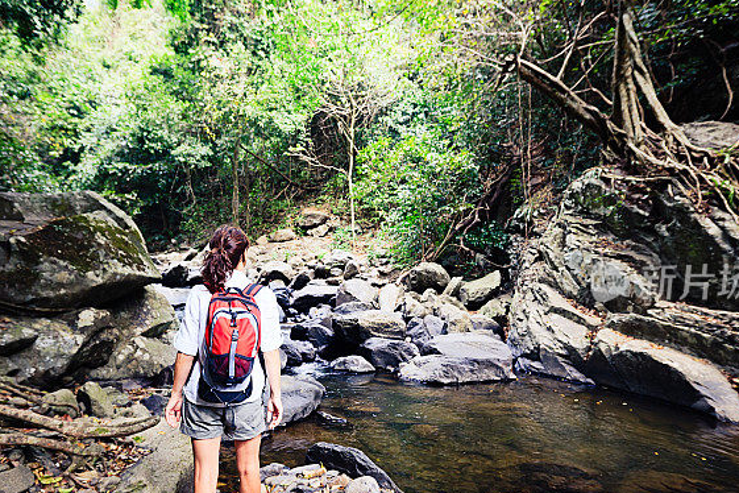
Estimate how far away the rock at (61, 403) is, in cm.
380.9
